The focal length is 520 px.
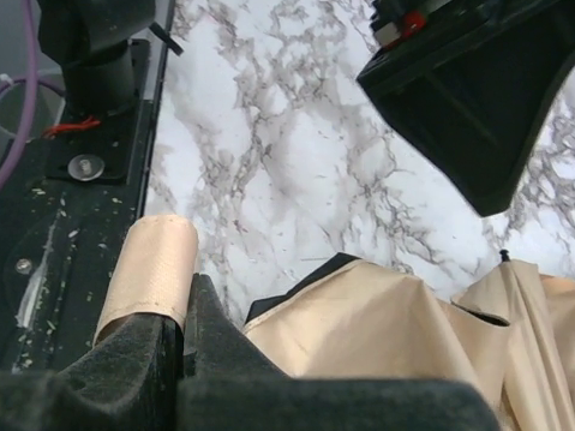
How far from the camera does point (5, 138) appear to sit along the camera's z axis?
43.6cm

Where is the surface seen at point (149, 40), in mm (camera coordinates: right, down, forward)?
(-148, -188, 542)

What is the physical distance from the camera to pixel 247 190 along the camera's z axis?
0.43 metres

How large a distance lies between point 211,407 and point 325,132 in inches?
18.31

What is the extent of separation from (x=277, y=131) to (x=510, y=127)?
0.30 metres

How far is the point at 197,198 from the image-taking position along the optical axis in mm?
422

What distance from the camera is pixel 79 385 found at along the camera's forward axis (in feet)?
0.23

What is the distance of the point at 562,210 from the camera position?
45.9 cm

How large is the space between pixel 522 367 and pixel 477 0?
14.6cm

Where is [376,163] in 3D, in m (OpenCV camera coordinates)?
(0.074, -0.045, 0.469)

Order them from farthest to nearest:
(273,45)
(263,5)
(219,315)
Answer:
(263,5)
(273,45)
(219,315)

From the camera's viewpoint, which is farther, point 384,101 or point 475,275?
point 475,275

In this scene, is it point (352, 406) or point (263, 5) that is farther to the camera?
point (263, 5)

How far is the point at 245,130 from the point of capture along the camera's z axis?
0.48m

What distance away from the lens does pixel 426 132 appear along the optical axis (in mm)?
213

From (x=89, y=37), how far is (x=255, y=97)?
0.594 feet

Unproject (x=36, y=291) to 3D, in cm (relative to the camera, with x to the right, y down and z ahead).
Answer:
(-17.9, 5.4, 34.9)

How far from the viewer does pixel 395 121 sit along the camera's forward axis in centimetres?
20.6

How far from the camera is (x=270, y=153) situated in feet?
1.52

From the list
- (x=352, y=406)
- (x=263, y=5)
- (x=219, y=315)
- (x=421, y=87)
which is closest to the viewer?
(x=352, y=406)

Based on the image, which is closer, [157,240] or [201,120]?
[157,240]

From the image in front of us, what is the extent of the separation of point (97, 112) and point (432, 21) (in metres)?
0.34

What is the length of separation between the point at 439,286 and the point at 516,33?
248 mm
